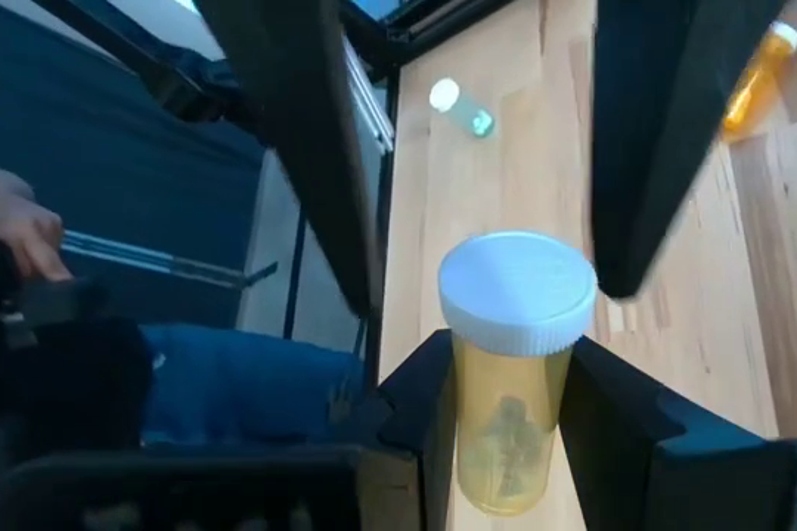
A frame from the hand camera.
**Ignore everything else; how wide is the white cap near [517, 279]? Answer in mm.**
26

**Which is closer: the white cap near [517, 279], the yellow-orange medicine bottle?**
white cap

